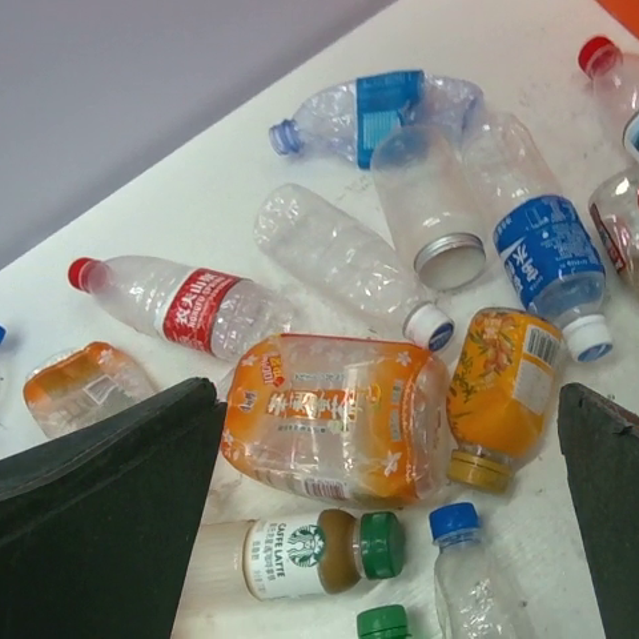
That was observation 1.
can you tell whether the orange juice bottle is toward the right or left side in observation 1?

Right.

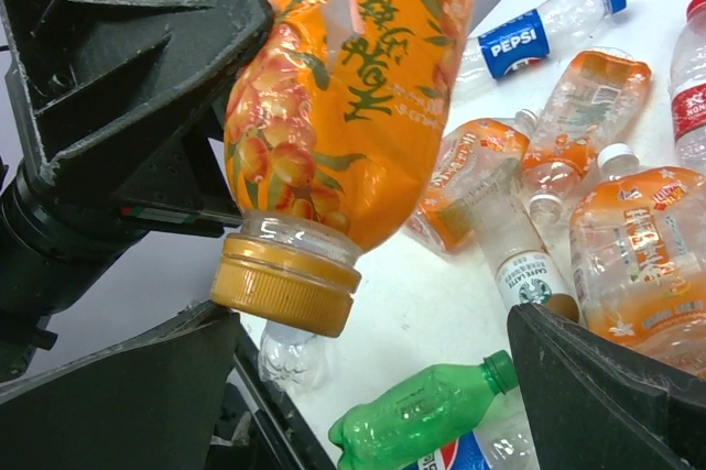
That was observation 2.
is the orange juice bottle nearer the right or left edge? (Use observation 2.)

Right.

